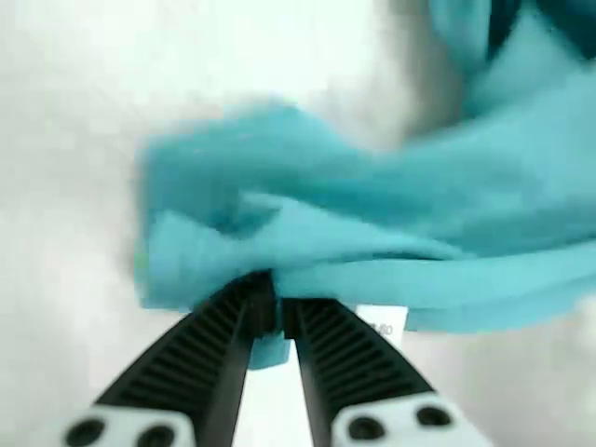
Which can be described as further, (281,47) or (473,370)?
(473,370)

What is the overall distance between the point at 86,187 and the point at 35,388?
10.1 cm

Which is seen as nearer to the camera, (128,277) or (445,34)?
(445,34)

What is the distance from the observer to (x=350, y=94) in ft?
0.518

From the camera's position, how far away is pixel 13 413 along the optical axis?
7.82 inches

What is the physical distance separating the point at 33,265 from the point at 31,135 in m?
0.055

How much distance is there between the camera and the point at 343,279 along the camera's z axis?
0.408 ft

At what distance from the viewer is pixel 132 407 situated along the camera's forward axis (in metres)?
0.078

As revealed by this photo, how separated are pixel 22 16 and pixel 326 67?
0.365 feet

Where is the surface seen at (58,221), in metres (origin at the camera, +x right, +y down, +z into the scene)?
(-0.098, -0.001, 0.172)

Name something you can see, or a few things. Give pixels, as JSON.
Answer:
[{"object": "teal shirt", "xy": [372, 233]}]

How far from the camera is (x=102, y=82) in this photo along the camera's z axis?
15.7 cm

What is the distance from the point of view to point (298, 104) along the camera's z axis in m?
0.159

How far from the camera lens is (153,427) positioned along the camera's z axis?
72 millimetres

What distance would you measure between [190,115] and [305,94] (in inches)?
1.75

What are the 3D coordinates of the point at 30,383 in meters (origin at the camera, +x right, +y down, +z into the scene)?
(-0.123, 0.073, 0.194)

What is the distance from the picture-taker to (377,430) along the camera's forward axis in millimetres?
74
